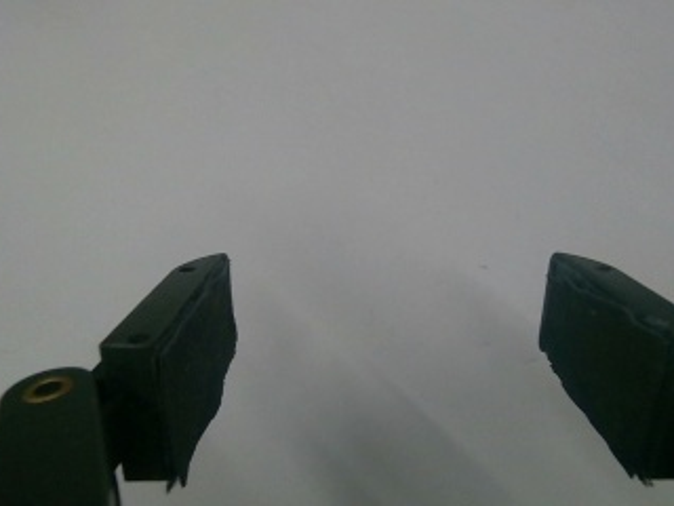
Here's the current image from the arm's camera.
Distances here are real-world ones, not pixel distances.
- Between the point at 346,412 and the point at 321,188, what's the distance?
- 85mm
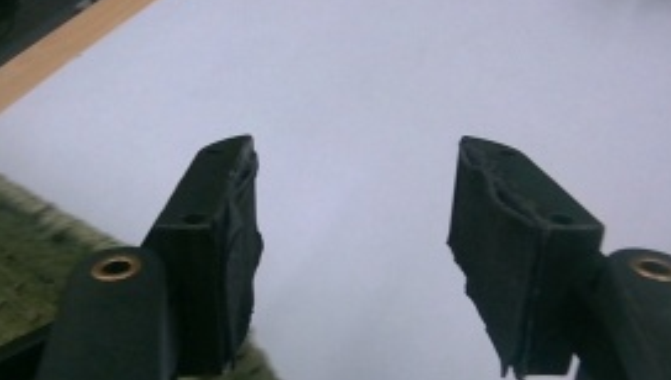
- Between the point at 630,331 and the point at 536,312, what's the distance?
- 18mm
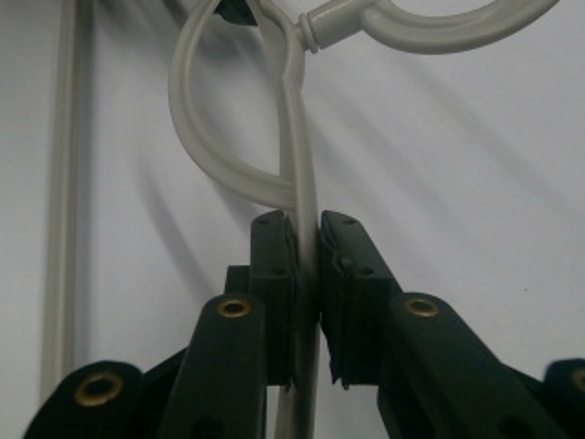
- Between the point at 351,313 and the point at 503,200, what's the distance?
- 144mm
